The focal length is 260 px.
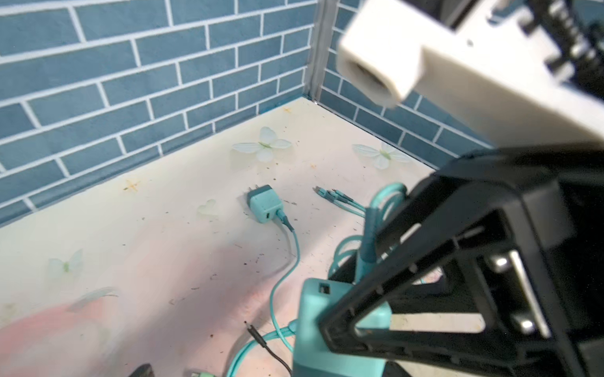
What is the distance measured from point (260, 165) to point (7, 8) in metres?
0.354

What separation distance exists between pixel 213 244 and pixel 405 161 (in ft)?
1.332

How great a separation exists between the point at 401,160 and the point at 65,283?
0.583 meters

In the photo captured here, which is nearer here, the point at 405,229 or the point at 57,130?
the point at 405,229

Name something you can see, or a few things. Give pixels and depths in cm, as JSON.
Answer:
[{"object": "teal charger plug", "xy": [335, 355], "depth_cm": 11.6}]

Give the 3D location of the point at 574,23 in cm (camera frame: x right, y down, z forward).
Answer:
(8.3, -4.7, 10.3)

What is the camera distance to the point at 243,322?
28.7 centimetres

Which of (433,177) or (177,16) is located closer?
(433,177)

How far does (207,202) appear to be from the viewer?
404 mm

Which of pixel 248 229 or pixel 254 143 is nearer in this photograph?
pixel 248 229

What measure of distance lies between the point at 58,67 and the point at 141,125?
0.438 ft

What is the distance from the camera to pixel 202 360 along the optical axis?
0.251 metres

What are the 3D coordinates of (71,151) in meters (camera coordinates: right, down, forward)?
(-0.354, -0.054, 0.370)

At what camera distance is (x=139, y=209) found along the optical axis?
372 mm

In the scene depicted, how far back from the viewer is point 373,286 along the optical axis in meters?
0.103

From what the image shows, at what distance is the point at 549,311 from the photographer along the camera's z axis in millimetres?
85

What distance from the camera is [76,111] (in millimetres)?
353

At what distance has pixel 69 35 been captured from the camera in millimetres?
314
